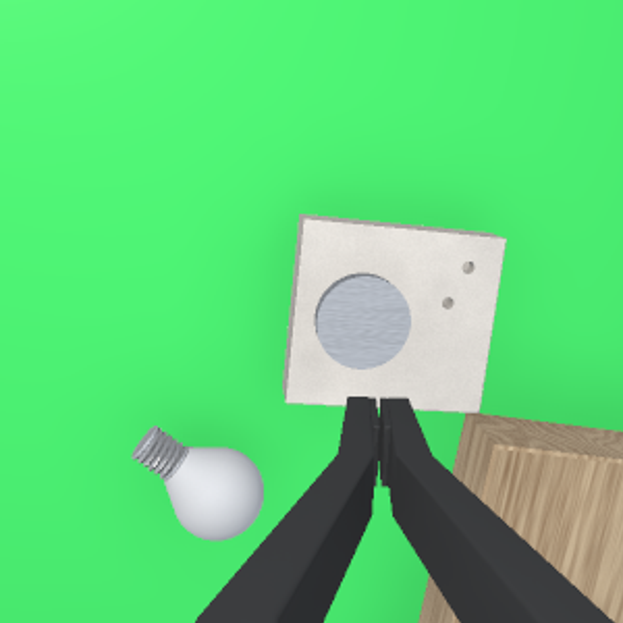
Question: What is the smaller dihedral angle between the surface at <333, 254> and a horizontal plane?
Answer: Around 0 deg.

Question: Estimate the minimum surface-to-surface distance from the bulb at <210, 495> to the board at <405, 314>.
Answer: Around 2.5 centimeters.

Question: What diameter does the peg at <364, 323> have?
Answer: Around 3.2 centimeters.

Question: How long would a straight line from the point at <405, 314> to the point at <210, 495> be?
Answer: Around 8.8 centimeters.

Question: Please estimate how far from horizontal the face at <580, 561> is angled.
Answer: Around 0 deg.

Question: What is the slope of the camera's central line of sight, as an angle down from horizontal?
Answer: Around 75 deg.

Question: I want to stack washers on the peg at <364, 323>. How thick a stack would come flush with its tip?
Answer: Around 0.6 centimeters.

